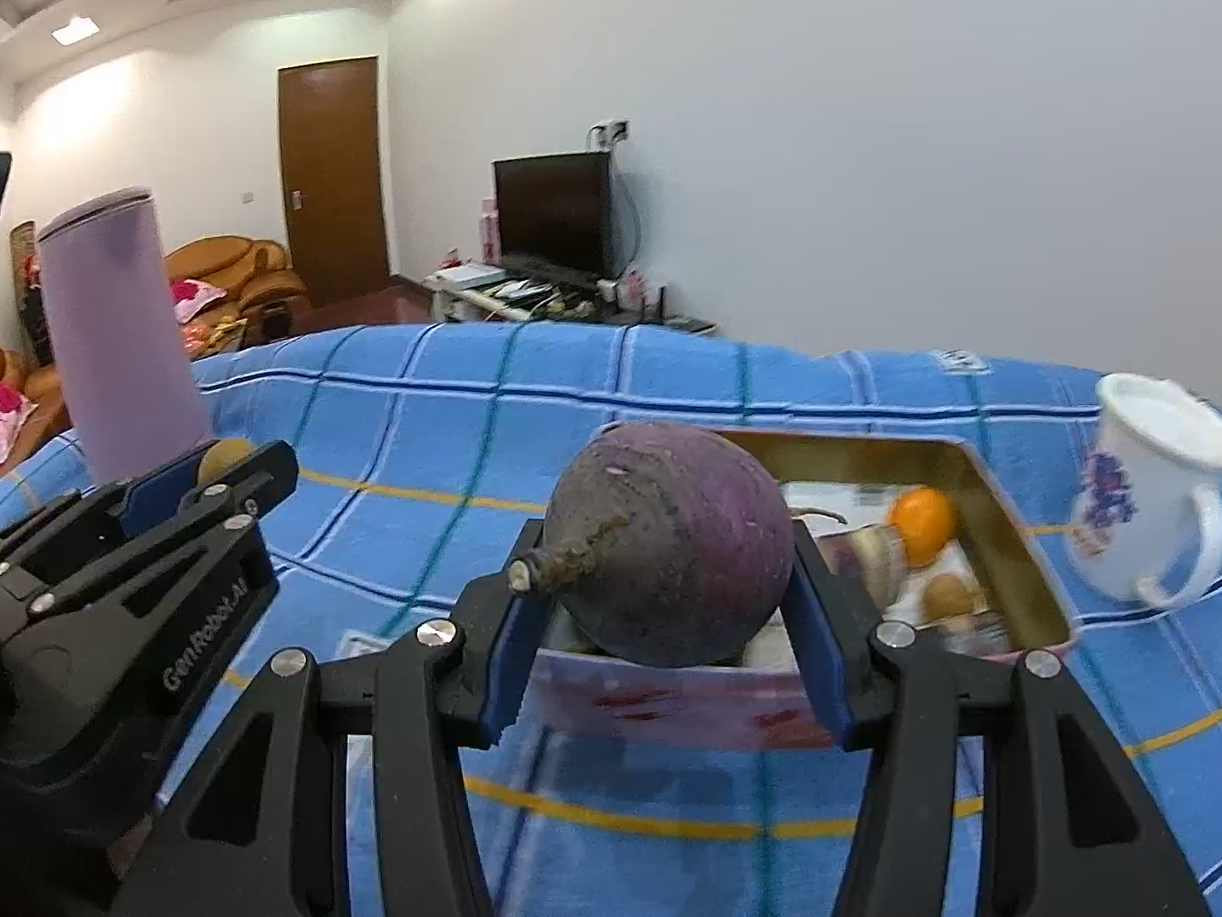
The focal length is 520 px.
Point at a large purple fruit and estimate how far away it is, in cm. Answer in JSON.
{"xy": [668, 551], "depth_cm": 8.4}
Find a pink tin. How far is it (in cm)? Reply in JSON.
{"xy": [1030, 559], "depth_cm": 16.9}
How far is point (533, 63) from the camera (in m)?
1.943
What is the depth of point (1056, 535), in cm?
24.0
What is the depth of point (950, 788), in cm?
4.2
